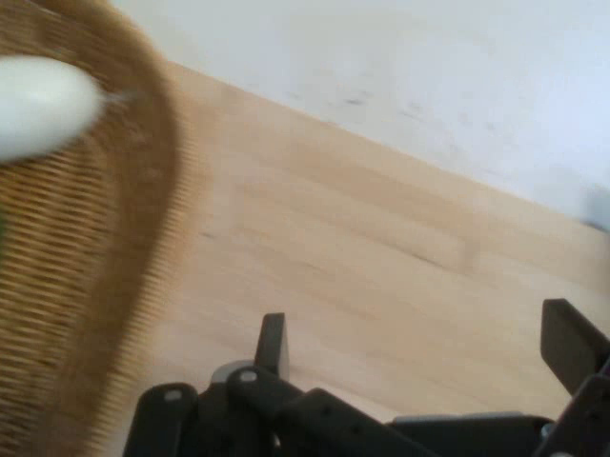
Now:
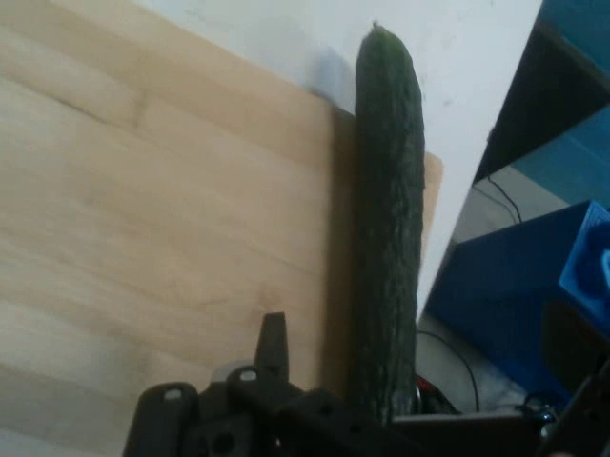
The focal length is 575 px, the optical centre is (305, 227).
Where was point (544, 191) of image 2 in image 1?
out of view
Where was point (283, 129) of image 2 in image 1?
[578, 261]
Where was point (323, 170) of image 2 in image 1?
out of view
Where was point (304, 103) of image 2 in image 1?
[591, 237]
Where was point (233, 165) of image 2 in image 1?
[545, 295]
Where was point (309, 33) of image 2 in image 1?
[580, 176]
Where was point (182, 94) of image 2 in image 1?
[498, 241]
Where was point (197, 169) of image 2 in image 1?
[519, 301]
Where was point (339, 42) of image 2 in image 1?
[605, 180]
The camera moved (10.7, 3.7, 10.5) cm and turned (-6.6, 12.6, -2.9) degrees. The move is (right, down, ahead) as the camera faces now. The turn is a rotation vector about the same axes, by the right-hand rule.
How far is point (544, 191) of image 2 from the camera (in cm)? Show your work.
Match in image 1: out of view, so can't triangulate
Estimated depth ≈ 119.7 cm
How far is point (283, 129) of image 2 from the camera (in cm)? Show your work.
Match in image 1: (578, 261)
Lens distortion: small
Without the rotation = (578, 261) rotated by (6.6, -12.6, 2.9) degrees = (435, 204)
Shift in x = 435 - 283 = 152 px
Pixels from centre = 435 - 305 = 130 px
Depth = (focal length · move right - pixels from centre · move ahead) / shift = (575 · 10.7 - 130 · 10.5) / 152 = (6152.5 - 1365) / 152 = 4787.5 / 152 = 31.5 cm
